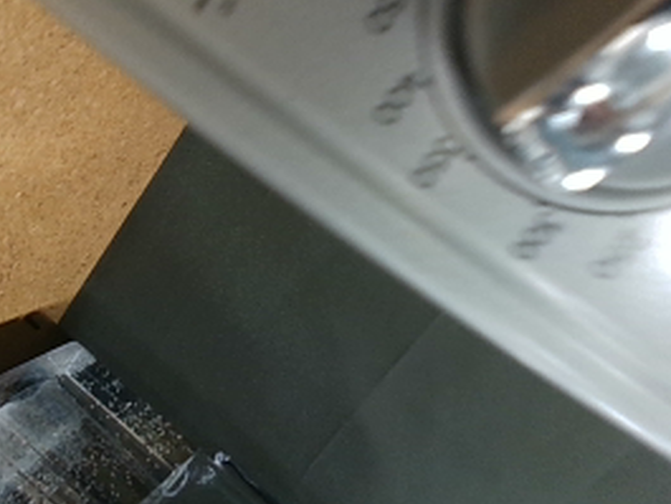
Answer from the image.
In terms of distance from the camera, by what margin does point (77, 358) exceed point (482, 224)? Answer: approximately 41.4 cm
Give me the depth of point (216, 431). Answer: approximately 52.4 cm
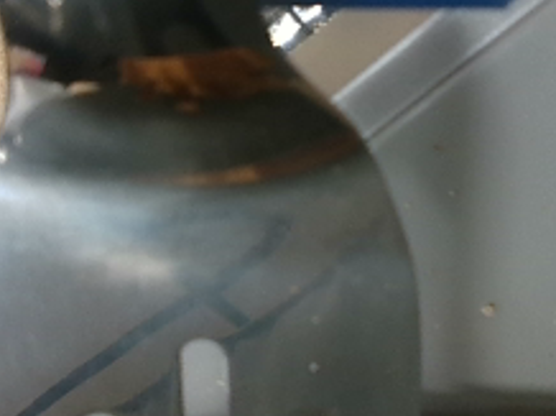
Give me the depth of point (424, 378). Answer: approximately 14.3 cm
